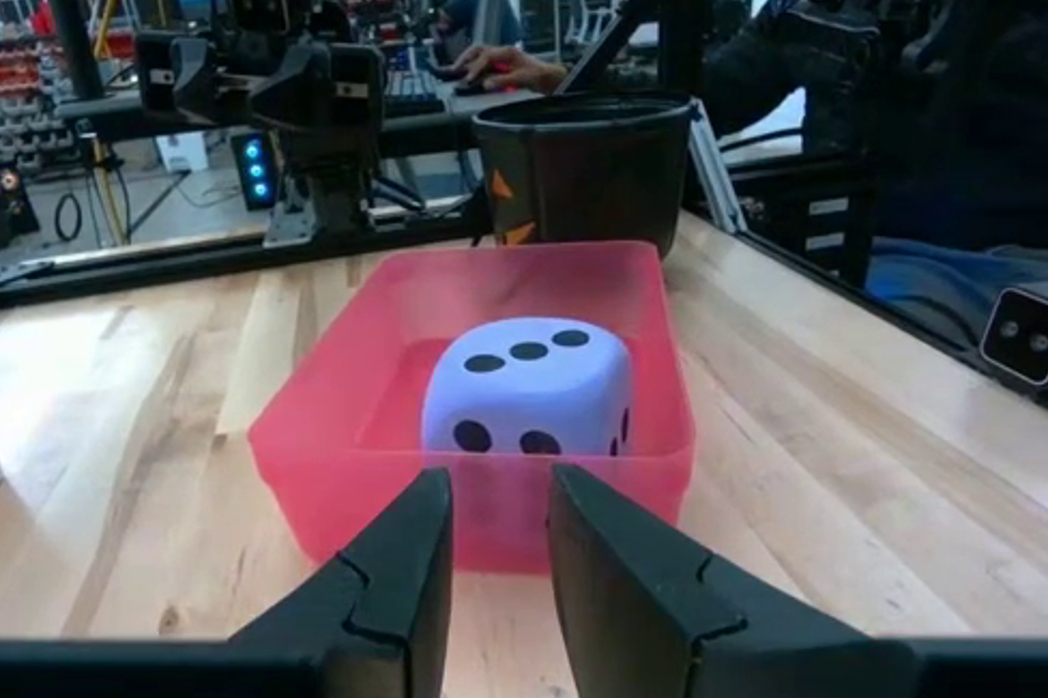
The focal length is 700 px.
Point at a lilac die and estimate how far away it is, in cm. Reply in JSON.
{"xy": [529, 387], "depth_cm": 28.0}
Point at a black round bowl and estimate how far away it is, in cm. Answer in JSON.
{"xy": [583, 172], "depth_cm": 50.8}
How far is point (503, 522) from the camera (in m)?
0.286
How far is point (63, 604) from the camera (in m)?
0.318
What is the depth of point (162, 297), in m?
0.677
